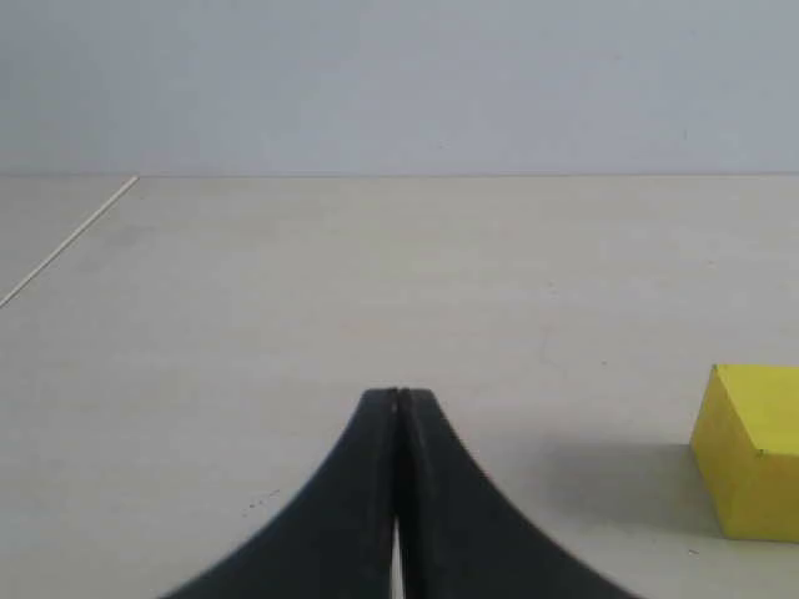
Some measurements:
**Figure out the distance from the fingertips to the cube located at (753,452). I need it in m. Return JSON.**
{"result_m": 0.221}

